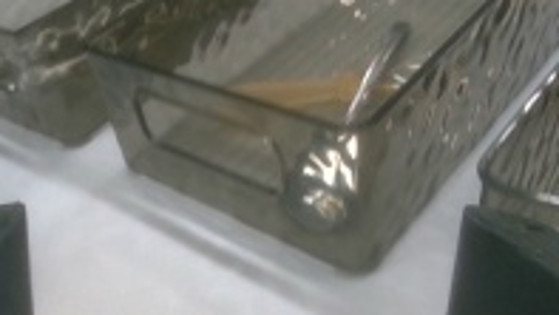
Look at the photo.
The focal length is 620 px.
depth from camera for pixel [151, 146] Around 29.7 cm.
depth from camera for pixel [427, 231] Around 27.4 cm.
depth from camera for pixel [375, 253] Around 25.6 cm.
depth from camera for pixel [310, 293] Around 25.4 cm.
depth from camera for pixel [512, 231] Around 9.0 cm.
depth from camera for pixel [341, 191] Around 23.0 cm.
